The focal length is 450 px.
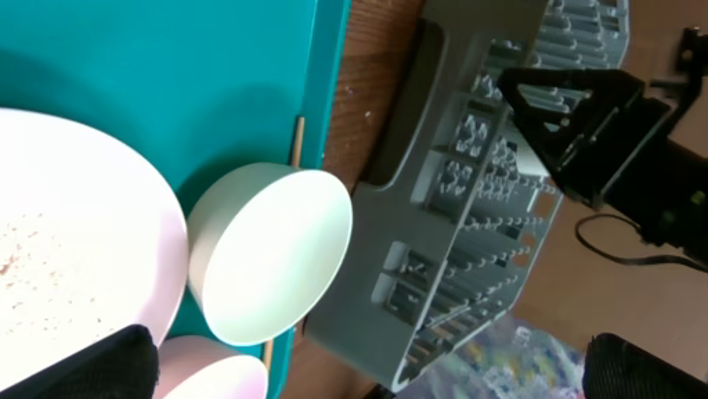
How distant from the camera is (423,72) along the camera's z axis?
14.85 inches

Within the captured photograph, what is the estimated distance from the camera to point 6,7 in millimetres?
168

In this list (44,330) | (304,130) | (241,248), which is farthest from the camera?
(304,130)

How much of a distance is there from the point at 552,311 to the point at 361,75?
0.78 meters

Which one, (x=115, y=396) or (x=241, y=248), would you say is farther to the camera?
(x=241, y=248)

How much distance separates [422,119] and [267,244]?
0.17 m

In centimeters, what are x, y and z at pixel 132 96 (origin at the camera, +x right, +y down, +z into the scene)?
(-10.6, -4.9, 21.7)

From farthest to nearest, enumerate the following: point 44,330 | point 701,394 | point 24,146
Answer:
point 44,330 > point 24,146 > point 701,394

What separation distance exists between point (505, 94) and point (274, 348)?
28.0cm

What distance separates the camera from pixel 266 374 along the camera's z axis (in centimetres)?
31.5

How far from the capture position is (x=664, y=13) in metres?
0.73

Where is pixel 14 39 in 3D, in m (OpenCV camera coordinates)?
(-0.129, -0.061, 0.174)

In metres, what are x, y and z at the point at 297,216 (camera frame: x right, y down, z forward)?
(-0.036, 0.011, 0.294)

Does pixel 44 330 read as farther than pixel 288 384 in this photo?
No

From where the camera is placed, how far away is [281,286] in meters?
0.30

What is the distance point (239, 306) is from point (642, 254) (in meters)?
0.81

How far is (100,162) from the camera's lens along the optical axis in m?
0.20

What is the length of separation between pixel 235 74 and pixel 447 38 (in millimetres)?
186

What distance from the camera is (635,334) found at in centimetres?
84.1

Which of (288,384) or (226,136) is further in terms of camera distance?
(288,384)

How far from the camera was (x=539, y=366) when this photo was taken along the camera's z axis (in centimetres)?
97.7

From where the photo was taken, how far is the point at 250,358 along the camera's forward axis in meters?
0.29

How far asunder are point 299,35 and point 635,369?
0.853 ft
